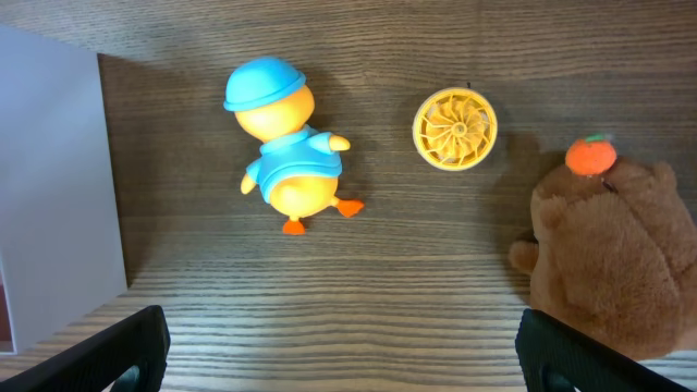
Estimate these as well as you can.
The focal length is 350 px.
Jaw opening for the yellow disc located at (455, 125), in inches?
2.0 inches

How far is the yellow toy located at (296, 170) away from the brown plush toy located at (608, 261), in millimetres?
172 millimetres

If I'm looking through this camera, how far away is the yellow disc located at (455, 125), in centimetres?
21.9 centimetres

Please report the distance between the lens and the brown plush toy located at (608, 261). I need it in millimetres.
176 millimetres

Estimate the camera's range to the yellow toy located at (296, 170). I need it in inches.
8.4 inches

